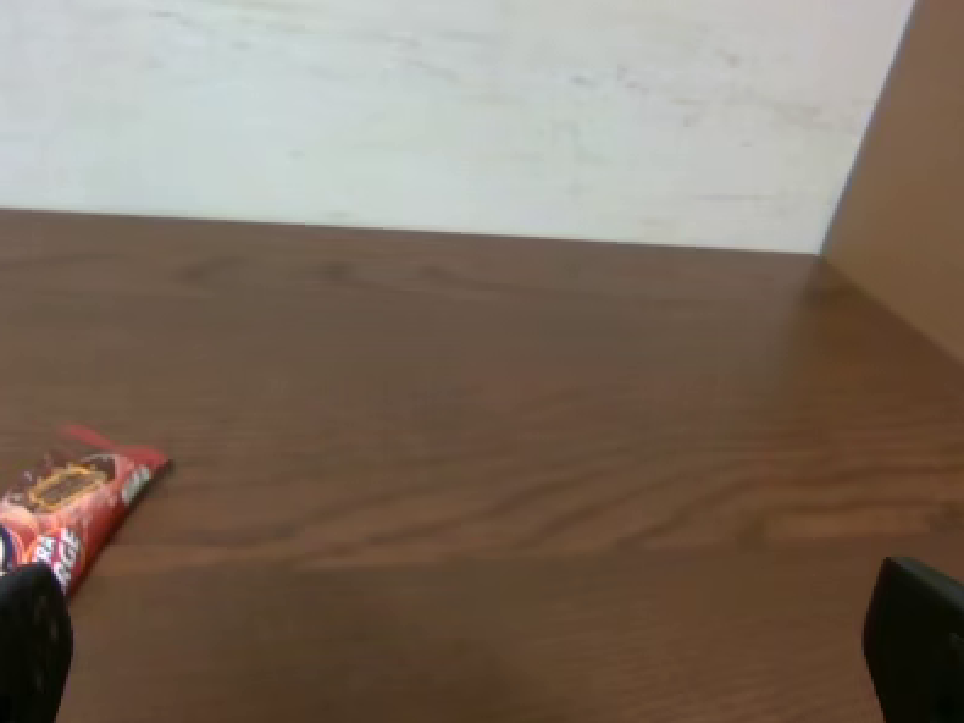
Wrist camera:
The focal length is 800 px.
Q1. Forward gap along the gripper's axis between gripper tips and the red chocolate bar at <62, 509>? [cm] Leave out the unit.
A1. 16.5

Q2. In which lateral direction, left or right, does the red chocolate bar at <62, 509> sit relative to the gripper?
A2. left

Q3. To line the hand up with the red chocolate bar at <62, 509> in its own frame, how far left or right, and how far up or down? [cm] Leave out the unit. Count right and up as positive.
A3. (-14.4, -10.2)

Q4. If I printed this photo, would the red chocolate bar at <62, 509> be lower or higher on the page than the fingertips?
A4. higher

